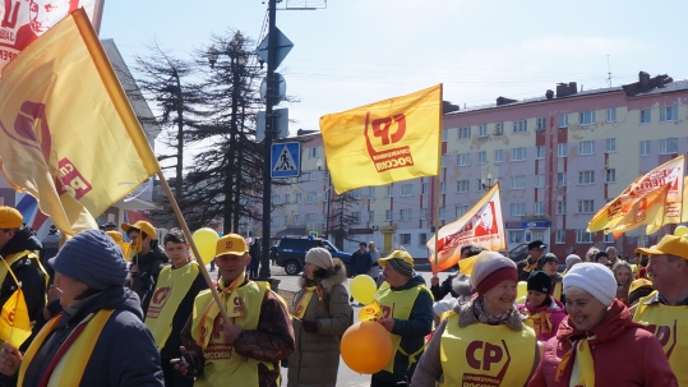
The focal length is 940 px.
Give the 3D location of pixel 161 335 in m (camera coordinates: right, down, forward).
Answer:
(-1.47, 1.15, 7.73)

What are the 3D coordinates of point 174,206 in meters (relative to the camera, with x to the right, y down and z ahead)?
(-0.82, 0.06, 4.65)

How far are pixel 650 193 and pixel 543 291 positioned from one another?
12157mm

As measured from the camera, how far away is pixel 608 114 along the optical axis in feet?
226

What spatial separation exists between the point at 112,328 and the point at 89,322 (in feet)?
0.32

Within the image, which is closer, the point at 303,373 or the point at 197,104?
the point at 303,373

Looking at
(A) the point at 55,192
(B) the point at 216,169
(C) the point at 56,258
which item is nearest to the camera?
(C) the point at 56,258

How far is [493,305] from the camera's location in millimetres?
4633

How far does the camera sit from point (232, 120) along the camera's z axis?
32447 mm

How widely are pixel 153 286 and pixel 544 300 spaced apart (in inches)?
154

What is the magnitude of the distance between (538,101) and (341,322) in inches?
2663

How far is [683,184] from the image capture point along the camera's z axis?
56.8 feet

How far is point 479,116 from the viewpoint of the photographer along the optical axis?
7762 centimetres

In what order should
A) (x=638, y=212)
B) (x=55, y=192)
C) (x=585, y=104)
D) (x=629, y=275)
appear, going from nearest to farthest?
1. (x=55, y=192)
2. (x=629, y=275)
3. (x=638, y=212)
4. (x=585, y=104)

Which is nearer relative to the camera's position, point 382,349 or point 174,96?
point 382,349

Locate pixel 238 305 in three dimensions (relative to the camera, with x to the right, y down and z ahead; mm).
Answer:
(-676, 722, 6112)

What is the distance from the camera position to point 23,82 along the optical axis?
5.44 m

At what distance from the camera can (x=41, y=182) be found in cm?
526

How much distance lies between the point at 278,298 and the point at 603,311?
107 inches

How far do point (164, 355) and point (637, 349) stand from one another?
4915 mm

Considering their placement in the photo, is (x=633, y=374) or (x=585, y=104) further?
(x=585, y=104)

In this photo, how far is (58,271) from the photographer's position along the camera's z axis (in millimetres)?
3719

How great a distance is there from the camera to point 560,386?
4.02 meters
